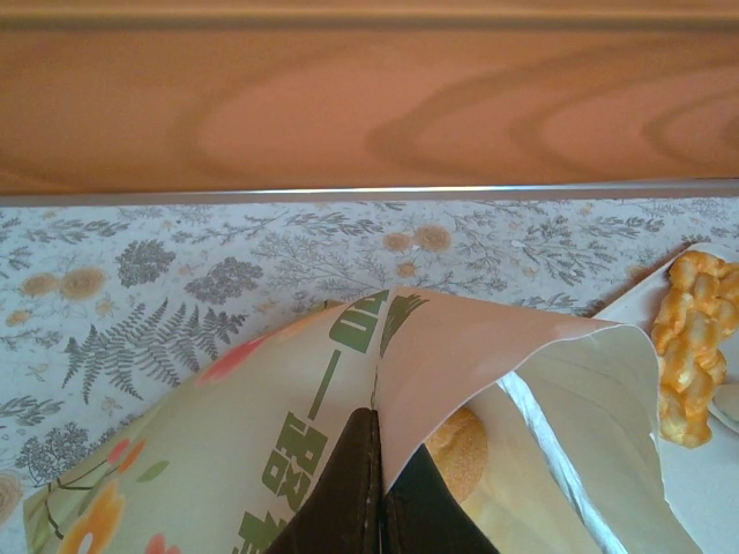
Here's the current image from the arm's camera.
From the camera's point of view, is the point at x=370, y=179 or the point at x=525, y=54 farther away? the point at x=370, y=179
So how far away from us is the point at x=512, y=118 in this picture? about 51.2 centimetres
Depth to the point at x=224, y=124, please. about 48.9 centimetres
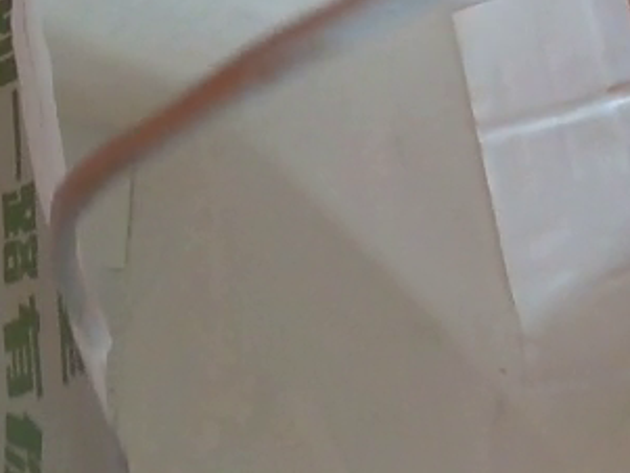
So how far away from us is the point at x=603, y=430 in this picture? about 20.6 centimetres
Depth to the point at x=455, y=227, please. about 25.1 centimetres
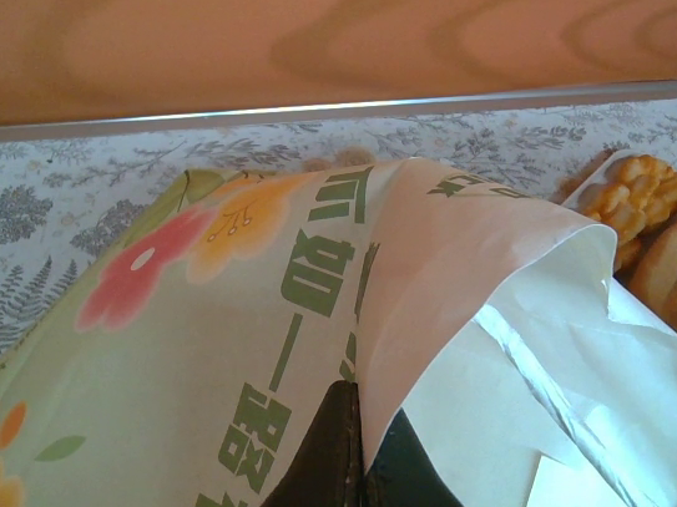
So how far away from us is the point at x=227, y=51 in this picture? about 46.8 centimetres
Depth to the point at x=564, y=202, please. about 45.8 centimetres
